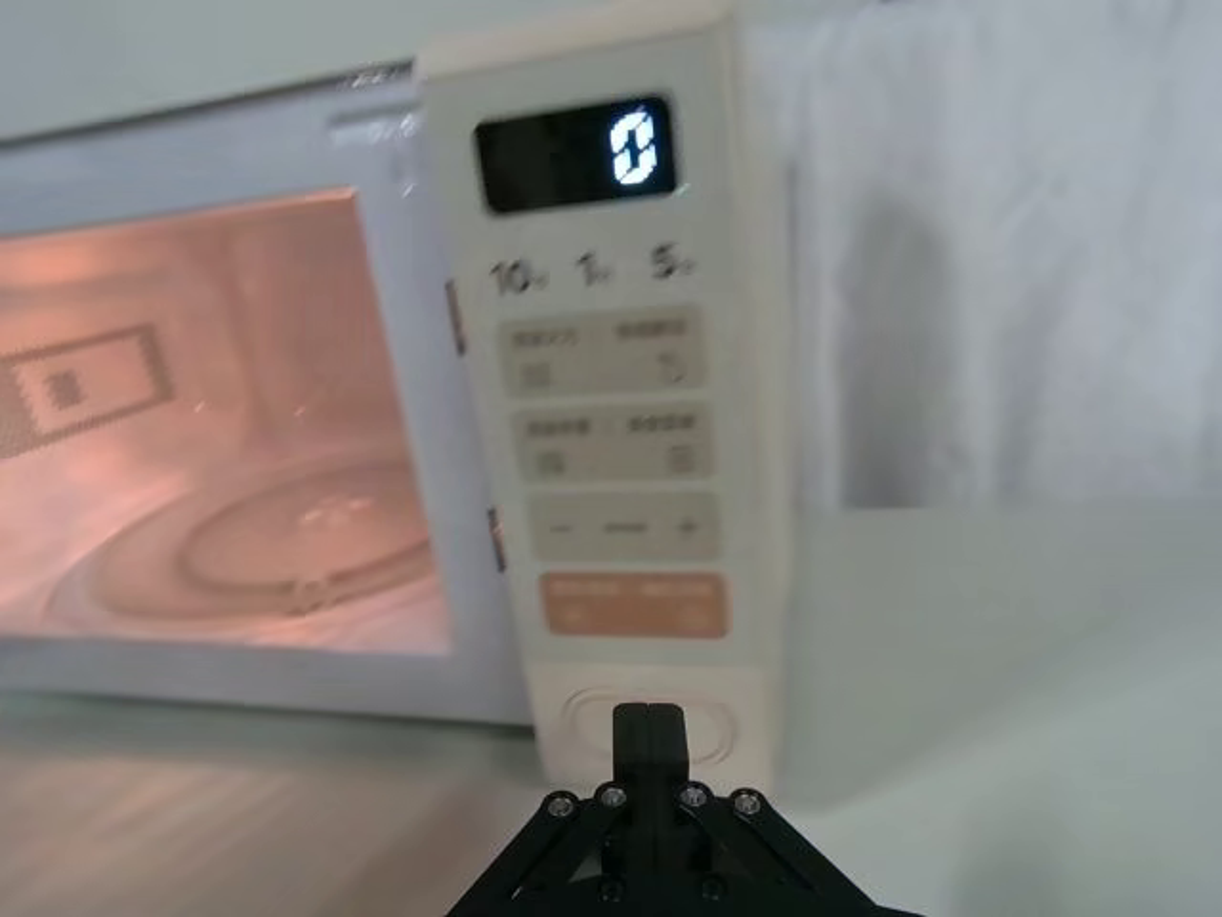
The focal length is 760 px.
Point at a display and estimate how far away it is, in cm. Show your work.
Location: (575, 153)
Opposite edges: (481, 167), (672, 142)
Apparent size = √((672 − 481)² + (167 − 142)²) = 193 px
Physical size ≈ 5.0 cm
Distance = focal length × physical size / apparent size = 760 × 5.0 / 193 = 19.7 cm
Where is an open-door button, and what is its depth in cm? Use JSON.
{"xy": [709, 730], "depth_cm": 24.2}
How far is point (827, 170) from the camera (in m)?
0.49
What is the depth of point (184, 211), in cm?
22.1
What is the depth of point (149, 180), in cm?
22.0
